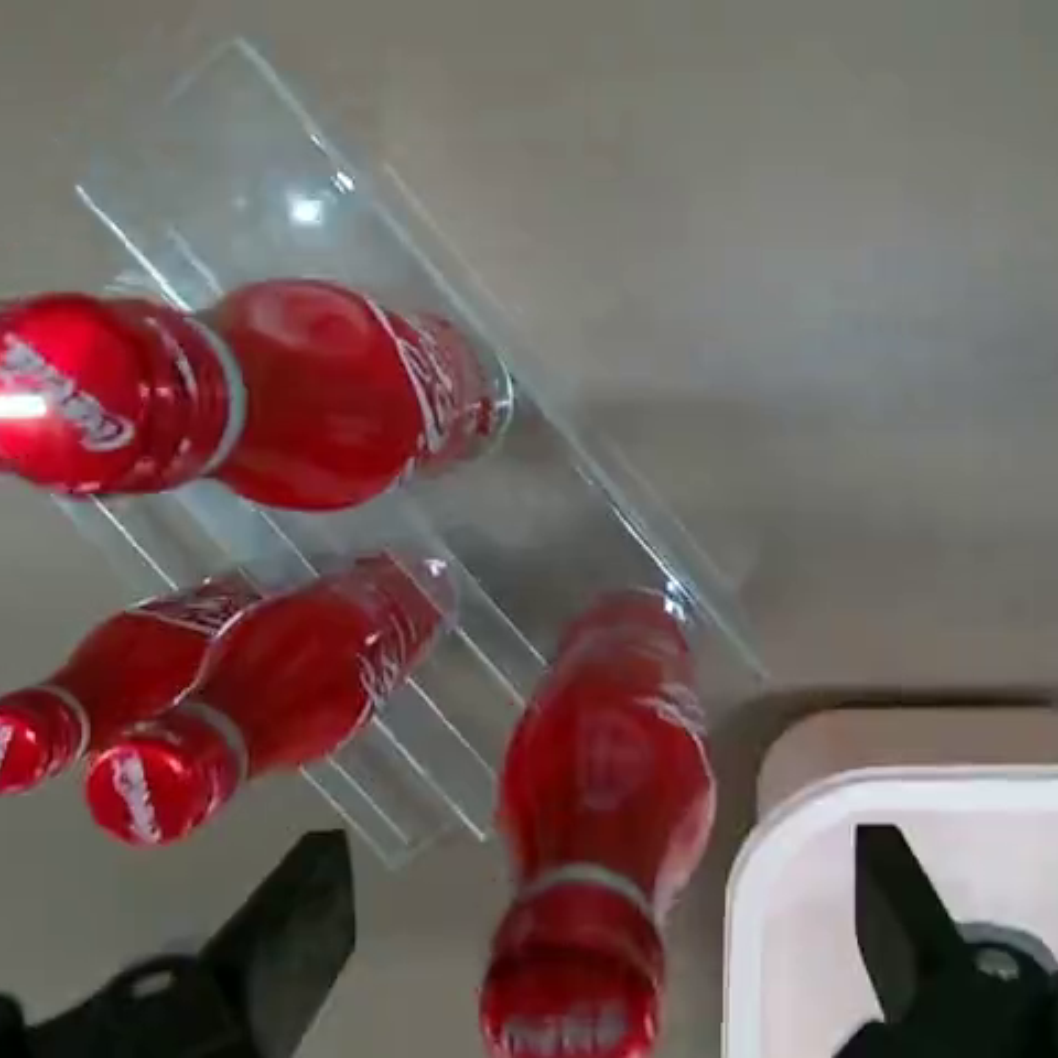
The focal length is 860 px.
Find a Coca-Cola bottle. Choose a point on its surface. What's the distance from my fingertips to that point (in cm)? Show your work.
Where the fingertips would meet: pixel (610, 831), depth ~ 15.6 cm
Coca-Cola bottle: pixel (600, 818), depth ~ 15.8 cm
Forward = object depth - fingertip depth = 15.8 - 15.6 = 0.2 cm
Right of the fingertips ~ -0.2 cm
Down from the fingertips ~ -0.2 cm
Straight-line distance = sqrt(forward**2 + right**2 + down**2) = sqrt(0.2**2 + (-0.2)**2 + (-0.2)**2) = 0.3 cm
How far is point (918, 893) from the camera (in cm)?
11.2
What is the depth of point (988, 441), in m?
0.43
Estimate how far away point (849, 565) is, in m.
0.45
